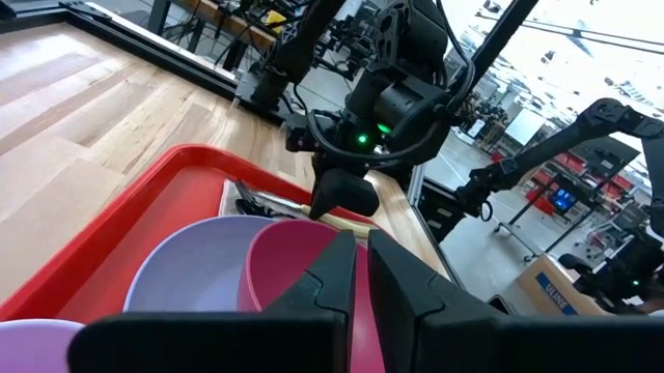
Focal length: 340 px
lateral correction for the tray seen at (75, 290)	Left
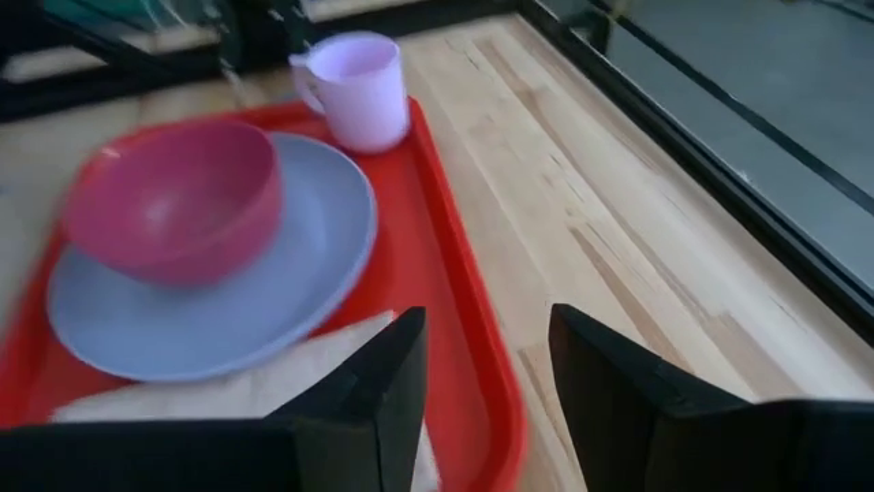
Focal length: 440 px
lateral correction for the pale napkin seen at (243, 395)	Left
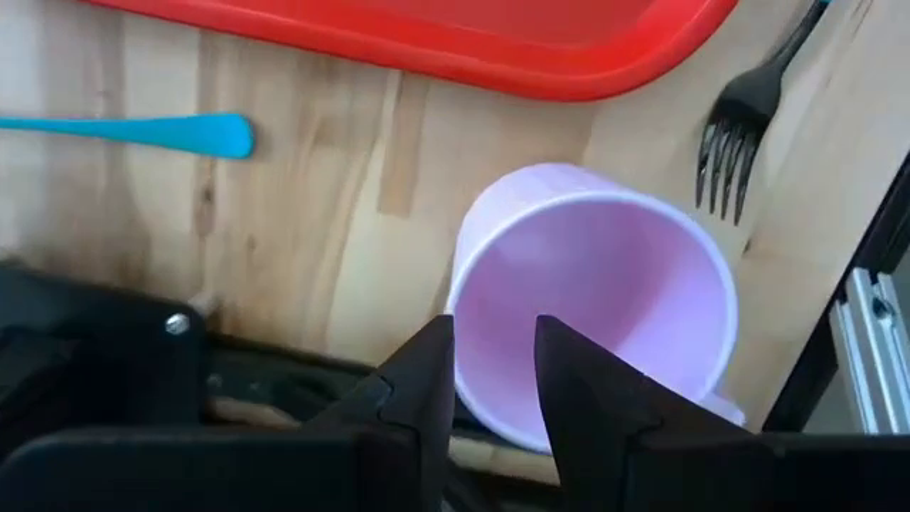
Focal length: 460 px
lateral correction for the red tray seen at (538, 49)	Right
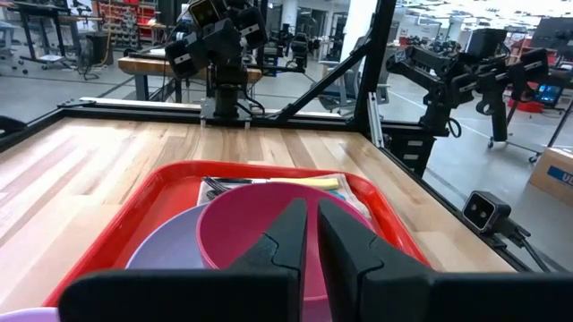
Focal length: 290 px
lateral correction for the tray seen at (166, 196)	Left
